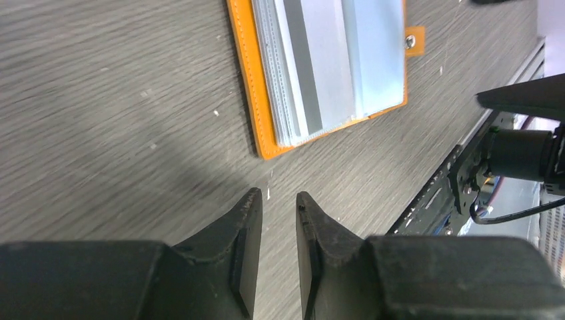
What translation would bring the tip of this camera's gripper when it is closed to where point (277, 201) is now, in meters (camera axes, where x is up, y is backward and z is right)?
(-0.006, -0.029, -0.001)

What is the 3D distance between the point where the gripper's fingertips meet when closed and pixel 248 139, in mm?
36

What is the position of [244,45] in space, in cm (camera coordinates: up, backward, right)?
(5.8, -14.4, -1.9)

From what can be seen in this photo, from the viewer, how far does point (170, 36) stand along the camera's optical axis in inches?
4.98

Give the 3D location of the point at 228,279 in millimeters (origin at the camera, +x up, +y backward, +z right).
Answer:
(-25, -62, -12)

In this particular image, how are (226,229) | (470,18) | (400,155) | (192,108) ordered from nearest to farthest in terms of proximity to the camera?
(226,229) → (192,108) → (400,155) → (470,18)

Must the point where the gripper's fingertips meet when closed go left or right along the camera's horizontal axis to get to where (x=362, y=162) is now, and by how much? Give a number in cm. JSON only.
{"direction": "right", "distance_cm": 6.6}

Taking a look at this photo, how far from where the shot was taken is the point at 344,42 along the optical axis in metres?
0.177

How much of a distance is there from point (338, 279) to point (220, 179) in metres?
0.112

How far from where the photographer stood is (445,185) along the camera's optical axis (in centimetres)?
33.4

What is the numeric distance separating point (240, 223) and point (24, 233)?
0.081m

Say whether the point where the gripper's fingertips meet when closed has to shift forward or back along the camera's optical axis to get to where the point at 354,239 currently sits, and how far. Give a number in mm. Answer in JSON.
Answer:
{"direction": "back", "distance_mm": 65}

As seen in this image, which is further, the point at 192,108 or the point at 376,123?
the point at 376,123

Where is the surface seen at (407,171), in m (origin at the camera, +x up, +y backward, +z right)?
(-0.009, -0.274, 0.120)

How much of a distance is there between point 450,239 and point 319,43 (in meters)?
0.150

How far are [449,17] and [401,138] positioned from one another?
139 millimetres

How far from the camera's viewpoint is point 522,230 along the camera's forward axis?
569 mm

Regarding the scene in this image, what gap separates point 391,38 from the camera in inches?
8.15

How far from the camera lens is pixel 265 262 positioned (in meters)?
0.179

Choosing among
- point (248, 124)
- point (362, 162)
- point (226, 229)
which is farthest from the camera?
point (362, 162)

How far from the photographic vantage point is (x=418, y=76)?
0.863 ft

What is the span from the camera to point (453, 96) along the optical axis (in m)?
0.316

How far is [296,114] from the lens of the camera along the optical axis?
0.528 ft

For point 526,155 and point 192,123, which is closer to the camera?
point 192,123

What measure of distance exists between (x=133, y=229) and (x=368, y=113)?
0.161 metres

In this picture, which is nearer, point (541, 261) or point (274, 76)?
point (541, 261)

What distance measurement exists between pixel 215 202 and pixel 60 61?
0.088 meters
